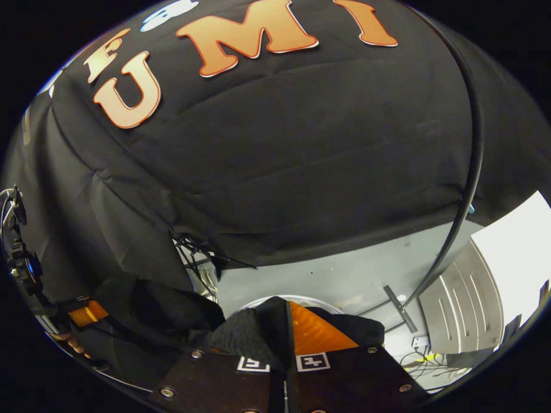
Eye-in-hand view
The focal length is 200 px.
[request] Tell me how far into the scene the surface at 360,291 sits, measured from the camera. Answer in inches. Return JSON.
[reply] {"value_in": 33.8}
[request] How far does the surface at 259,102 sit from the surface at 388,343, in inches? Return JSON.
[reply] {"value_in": 50.4}
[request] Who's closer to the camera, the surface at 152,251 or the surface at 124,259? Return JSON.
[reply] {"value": "surface at 124,259"}
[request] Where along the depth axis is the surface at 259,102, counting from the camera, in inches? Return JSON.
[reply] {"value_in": 20.9}
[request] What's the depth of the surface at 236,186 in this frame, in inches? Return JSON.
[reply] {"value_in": 30.4}
